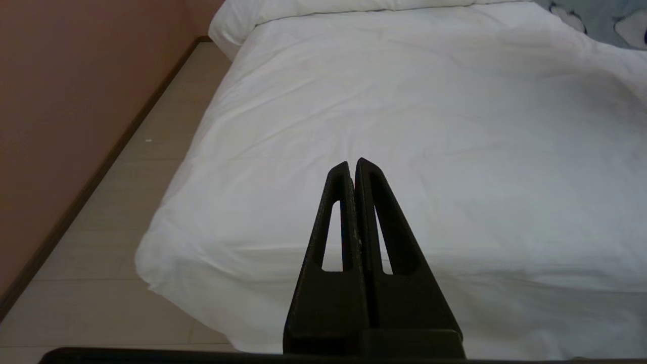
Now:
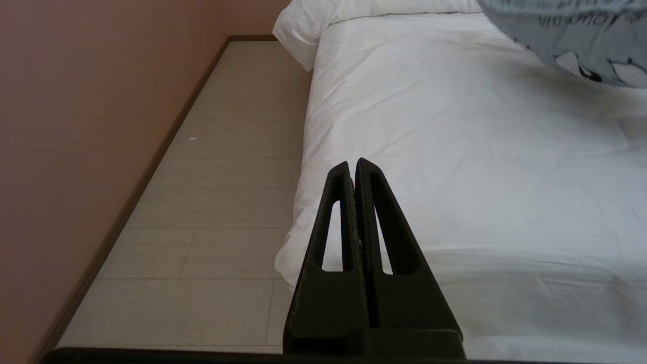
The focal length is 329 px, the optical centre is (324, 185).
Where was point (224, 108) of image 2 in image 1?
[183, 110]
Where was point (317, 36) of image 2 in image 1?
[245, 37]
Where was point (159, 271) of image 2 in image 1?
[95, 272]
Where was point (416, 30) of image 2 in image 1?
[336, 29]
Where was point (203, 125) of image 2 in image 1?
[160, 126]
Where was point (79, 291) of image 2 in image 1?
[11, 293]
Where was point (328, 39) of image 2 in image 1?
[249, 40]
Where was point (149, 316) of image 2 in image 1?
[79, 317]
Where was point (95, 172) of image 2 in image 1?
[31, 176]
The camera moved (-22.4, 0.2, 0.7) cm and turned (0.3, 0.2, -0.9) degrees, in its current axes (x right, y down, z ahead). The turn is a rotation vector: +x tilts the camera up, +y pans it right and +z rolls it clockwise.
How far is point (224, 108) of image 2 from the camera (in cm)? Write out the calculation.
Match in image 1: (183, 110)
Lens distortion: small
Without the rotation = (183, 110) rotated by (-0.3, -0.2, 0.9) degrees = (183, 109)
Parallax in x = 183 − 224 = -41 px
Pixels from centre = 183 − 324 = -141 px
Depth = (focal length × move right − pixels from centre × move ahead) / parallax = (329 × (-22.4) − (-141) × 0.7) / (-41) = (-7369.6 − (-98.7)) / (-41) = -7270.9 / (-41) = 177.3 cm
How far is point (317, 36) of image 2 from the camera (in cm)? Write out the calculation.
Match in image 1: (245, 37)
Lens distortion: small
Without the rotation = (245, 37) rotated by (-0.3, -0.2, 0.9) degrees = (246, 38)
Parallax in x = 246 − 317 = -71 px
Pixels from centre = 246 − 324 = -78 px
Depth = (focal length × move right − pixels from centre × move ahead) / parallax = (329 × (-22.4) − (-78) × 0.7) / (-71) = (-7369.6 − (-54.6)) / (-71) = -7315 / (-71) = 103.0 cm
